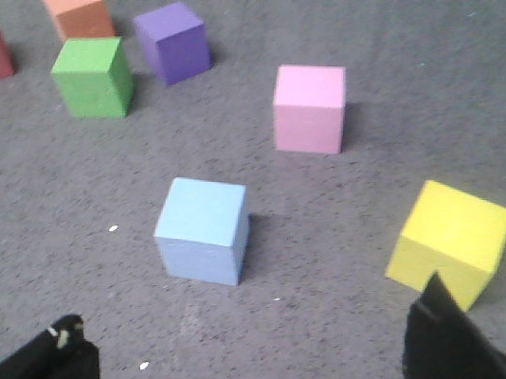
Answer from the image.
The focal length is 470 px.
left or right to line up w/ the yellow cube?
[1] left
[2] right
2
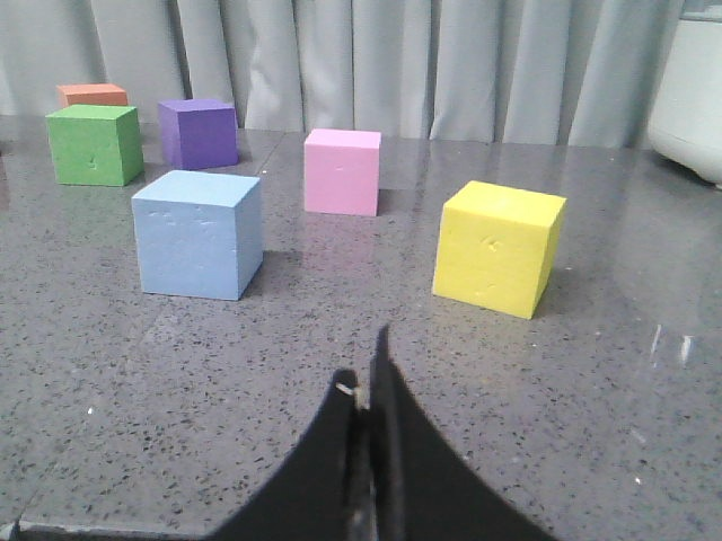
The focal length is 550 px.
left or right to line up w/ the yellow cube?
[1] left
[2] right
2
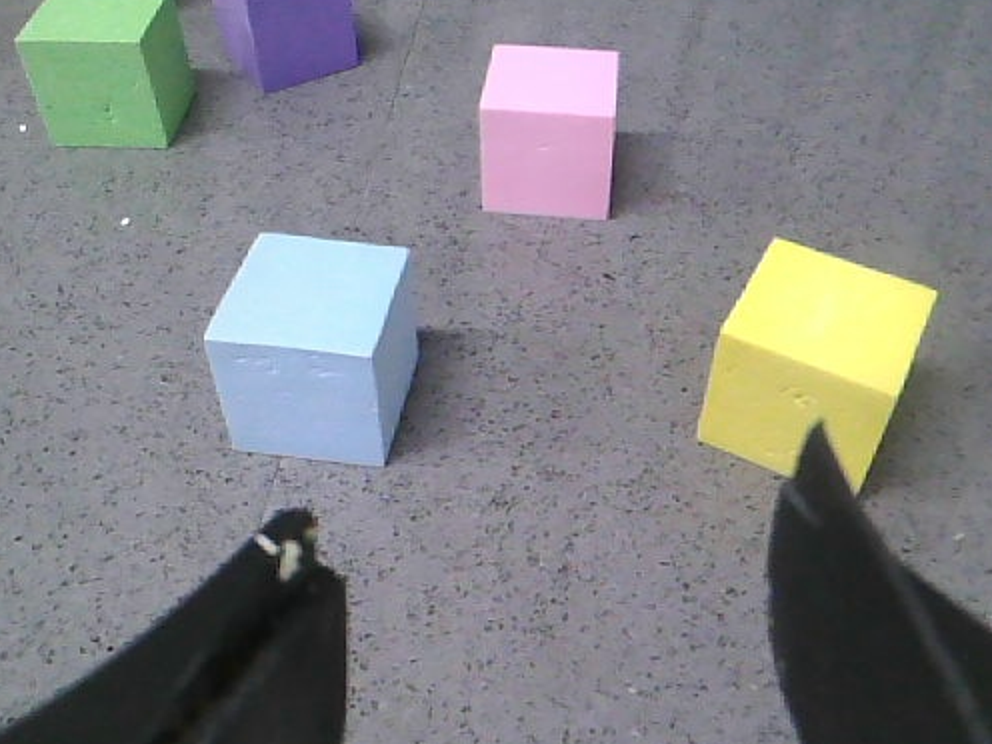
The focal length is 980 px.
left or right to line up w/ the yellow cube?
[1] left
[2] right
2
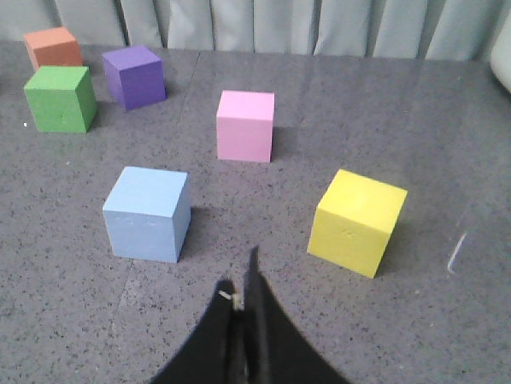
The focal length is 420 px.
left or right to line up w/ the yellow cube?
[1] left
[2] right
2
